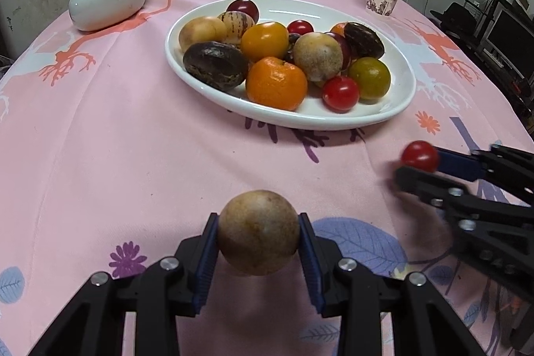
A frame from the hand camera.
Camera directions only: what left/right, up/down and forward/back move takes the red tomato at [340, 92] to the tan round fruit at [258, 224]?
64 mm left, 78 mm down, 76 mm back.
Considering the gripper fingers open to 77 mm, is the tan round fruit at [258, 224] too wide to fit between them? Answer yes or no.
No.
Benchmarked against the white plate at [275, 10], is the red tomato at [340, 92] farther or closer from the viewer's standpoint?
Closer.
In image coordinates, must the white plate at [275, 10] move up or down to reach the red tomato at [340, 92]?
Down.
